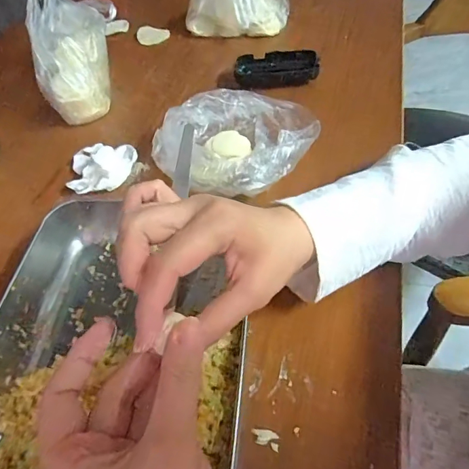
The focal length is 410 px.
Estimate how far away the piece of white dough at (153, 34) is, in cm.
69.5
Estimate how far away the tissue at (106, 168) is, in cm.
47.0
